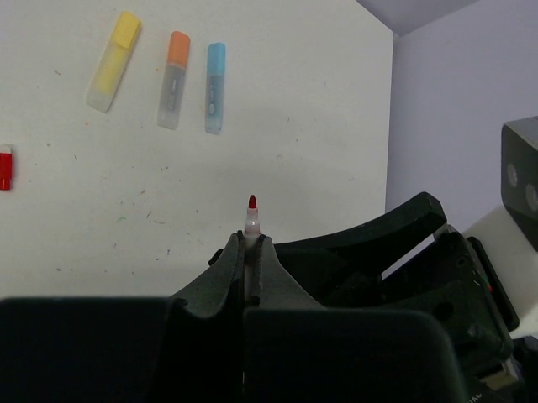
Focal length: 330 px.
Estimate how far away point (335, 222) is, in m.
0.596
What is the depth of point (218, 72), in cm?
43.3
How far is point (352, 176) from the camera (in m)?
0.628
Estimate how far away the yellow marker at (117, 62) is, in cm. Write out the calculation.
Real size ≈ 2.5 cm
Endpoints: (103, 57), (125, 66)
Size in pixels = √((125 − 103)² + (66 − 57)²) = 24 px
Depth = focal length × real size ÷ size in pixels = 330 × 2.5 ÷ 24 = 34.4 cm
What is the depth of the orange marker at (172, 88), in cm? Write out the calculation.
Real size ≈ 12.0 cm
Endpoints: (166, 127), (181, 32)
Size in pixels = √((181 − 166)² + (127 − 32)²) = 96 px
Depth = focal length × real size ÷ size in pixels = 330 × 12.0 ÷ 96 = 41.2 cm
